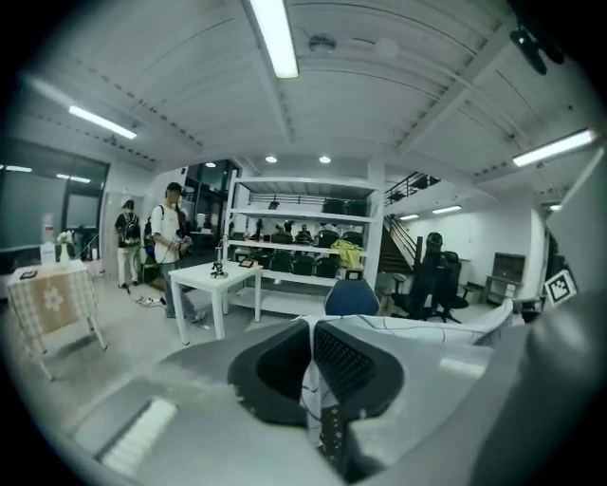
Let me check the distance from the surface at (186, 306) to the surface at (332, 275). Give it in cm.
188.4 centimeters.
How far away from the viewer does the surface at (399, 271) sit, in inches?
159.7 inches.
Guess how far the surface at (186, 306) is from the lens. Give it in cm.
135.4 centimeters.
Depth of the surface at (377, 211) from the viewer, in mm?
1641 millimeters.
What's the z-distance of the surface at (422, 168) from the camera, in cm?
187.1 centimeters.
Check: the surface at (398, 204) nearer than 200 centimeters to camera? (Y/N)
N.
